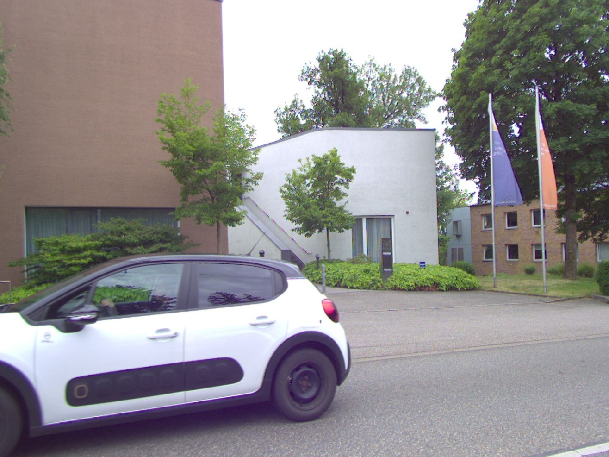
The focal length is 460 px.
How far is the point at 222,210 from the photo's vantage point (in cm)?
1331

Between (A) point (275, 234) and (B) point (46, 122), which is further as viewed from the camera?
(A) point (275, 234)

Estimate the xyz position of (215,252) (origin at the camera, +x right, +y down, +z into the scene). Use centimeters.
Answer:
(-283, 72, 1426)

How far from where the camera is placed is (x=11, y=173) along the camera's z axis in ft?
44.0

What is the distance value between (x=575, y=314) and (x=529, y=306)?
4.96 feet

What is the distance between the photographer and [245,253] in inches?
943

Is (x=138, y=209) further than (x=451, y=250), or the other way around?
(x=451, y=250)

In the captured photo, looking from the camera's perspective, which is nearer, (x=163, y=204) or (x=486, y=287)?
(x=163, y=204)

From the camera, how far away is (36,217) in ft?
46.4

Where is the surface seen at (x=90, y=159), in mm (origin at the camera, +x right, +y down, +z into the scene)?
(-6887, -2132, 14403)

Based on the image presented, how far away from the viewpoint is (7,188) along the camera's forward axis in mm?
13366

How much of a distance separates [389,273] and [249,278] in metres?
12.7

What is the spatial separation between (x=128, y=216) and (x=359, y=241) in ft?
38.8

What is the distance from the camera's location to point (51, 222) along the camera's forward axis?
562 inches

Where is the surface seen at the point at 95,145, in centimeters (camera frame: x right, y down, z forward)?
(-677, -256, 1448)

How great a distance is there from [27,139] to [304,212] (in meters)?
9.96

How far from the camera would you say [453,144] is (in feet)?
69.7

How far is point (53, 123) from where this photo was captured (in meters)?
14.0

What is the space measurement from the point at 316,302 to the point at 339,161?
53.5 ft

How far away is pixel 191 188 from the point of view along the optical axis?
13168mm

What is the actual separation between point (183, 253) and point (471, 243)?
39956 millimetres

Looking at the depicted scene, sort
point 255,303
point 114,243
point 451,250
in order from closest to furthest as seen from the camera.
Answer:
point 255,303
point 114,243
point 451,250

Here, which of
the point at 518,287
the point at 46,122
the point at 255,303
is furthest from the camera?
the point at 518,287
